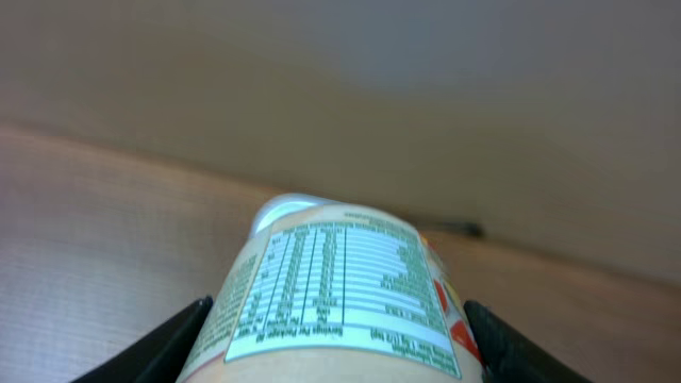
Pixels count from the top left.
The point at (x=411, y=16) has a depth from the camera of 16 cm.
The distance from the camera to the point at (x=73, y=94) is 26 cm.
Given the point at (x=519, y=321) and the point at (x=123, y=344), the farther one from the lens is the point at (x=519, y=321).
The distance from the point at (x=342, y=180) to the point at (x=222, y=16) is 14 cm.
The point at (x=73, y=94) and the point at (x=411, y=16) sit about 26 cm from each other.
